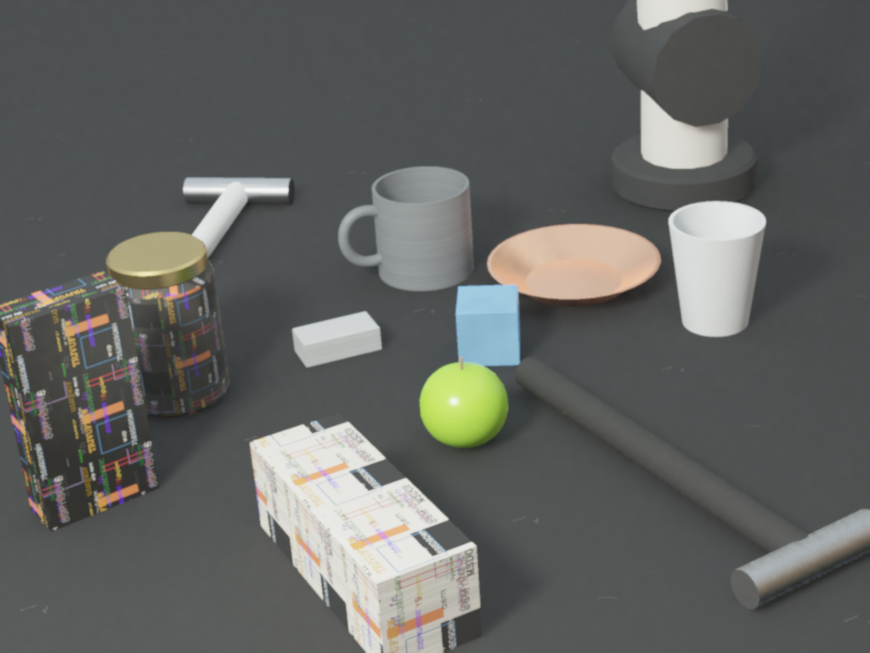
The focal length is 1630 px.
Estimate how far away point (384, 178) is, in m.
1.489
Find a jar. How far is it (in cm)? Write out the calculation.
Position in the image: (173, 320)
Opposite edges: (151, 234), (199, 410)
Apparent size = √((199 - 151)² + (410 - 234)²) = 182 px
True size ≈ 14.4 cm
Depth = focal length × true size / apparent size = 1630 × 14.4 / 182 = 129.0 cm
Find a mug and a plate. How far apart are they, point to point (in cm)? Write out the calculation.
Mug: at (417, 230), depth ≈ 144.0 cm
Plate: at (574, 264), depth ≈ 148.7 cm
Gap in the image plane ≈ 14.5 cm
Depth gap = 148.7 - 144.0 = 4.7 cm
Straight-line distance = √(gap in the image plane² + depth gap²) = √(14.5² + 4.7²) = 15.2 cm
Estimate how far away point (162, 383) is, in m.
1.274
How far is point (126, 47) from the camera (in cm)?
217.0
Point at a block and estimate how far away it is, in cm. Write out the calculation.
Position in the image: (336, 339)
Opposite edges: (294, 349), (379, 329)
Apparent size = √((379 - 294)² + (349 - 329)²) = 87 px
True size ≈ 7.2 cm
Depth = focal length × true size / apparent size = 1630 × 7.2 / 87 = 134.9 cm
